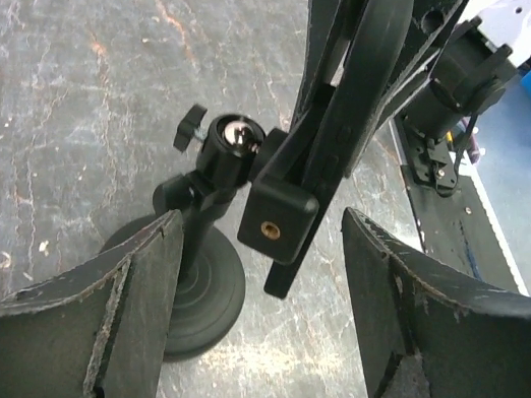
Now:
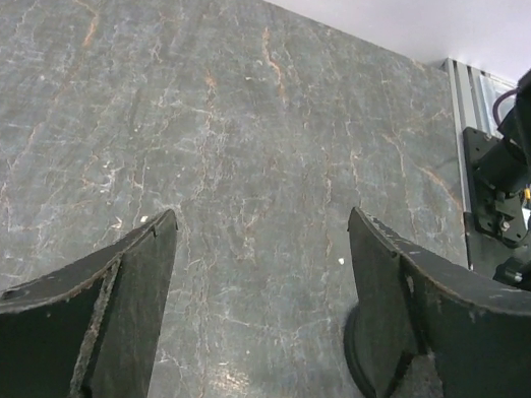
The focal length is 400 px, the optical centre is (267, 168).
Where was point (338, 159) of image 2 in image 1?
[268, 127]
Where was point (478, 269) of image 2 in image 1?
[425, 223]
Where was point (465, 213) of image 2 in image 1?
[402, 166]
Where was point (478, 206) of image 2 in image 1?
[413, 157]
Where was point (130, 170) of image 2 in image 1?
[9, 181]
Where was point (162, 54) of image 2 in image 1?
[23, 16]
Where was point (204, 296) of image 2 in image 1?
hidden
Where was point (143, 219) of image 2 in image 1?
[43, 246]
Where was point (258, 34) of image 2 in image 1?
out of view
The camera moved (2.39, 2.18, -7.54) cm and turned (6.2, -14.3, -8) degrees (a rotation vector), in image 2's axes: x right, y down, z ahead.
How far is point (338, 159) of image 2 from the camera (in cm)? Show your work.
In image 1: (268, 127)
Lens distortion: small
Corrected for the turn = (268, 127) rotated by (-6.2, 14.3, 8) degrees = (372, 178)
Shift in x = 372 - 338 = 34 px
Pixels from centre = 372 - 267 = 105 px
Depth = (focal length * move right - pixels from centre * move ahead) / shift = (400 * 2.39 - 105 * (-7.54)) / 34 = (956 - (-791.7)) / 34 = 1747.7 / 34 = 51.4 cm
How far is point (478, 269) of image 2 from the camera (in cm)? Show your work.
In image 1: (425, 223)
Lens distortion: small
Corrected for the turn = (425, 223) rotated by (-6.2, 14.3, 8) degrees = (547, 313)
Shift in x = 547 - 478 = 69 px
Pixels from centre = 547 - 267 = 280 px
Depth = (focal length * move right - pixels from centre * move ahead) / shift = (400 * 2.39 - 280 * (-7.54)) / 69 = (956 - (-2111.2)) / 69 = 3067.2 / 69 = 44.5 cm
